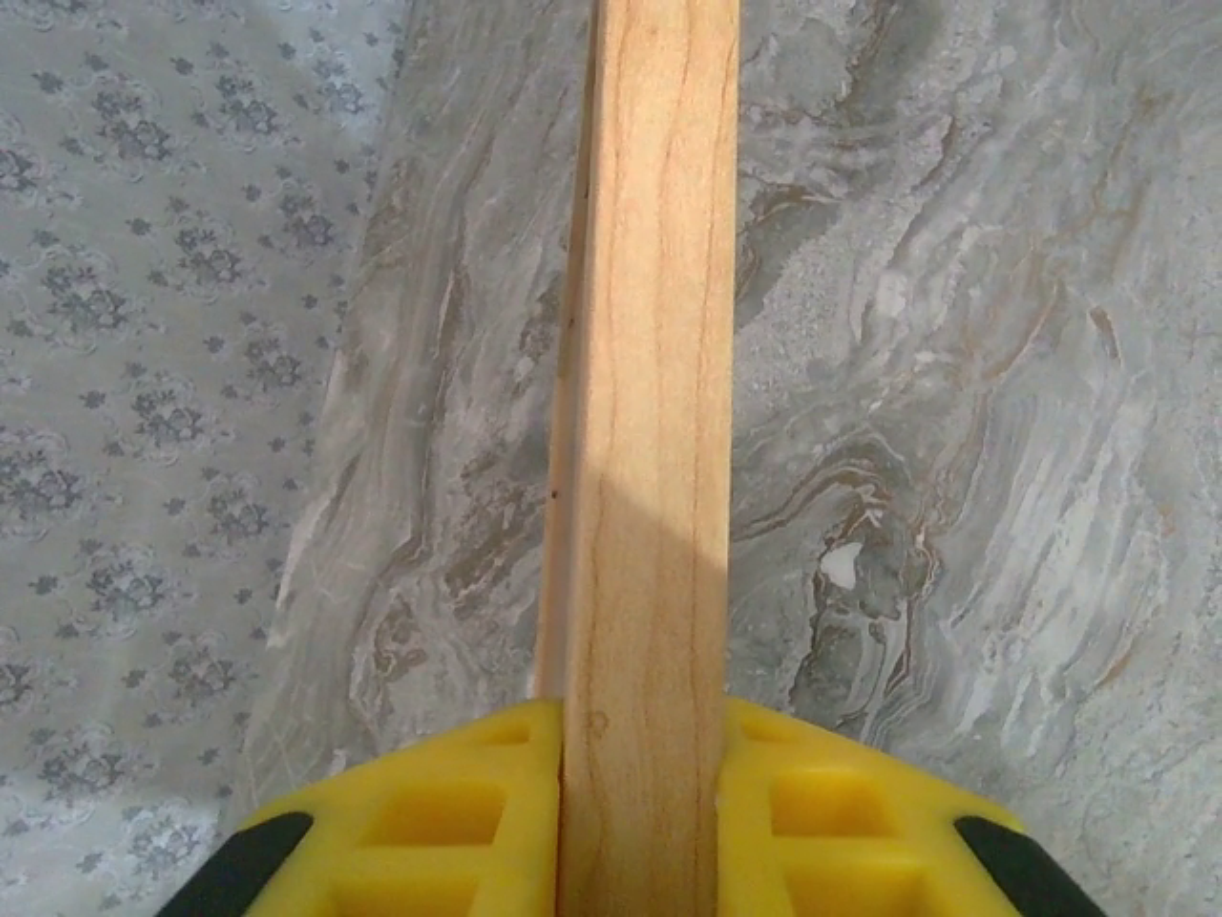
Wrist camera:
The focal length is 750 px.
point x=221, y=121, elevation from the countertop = 112 millimetres
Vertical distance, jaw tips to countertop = 268 millimetres
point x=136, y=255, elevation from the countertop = 142 millimetres
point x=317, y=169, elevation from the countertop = 35 millimetres
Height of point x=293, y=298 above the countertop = 29 millimetres
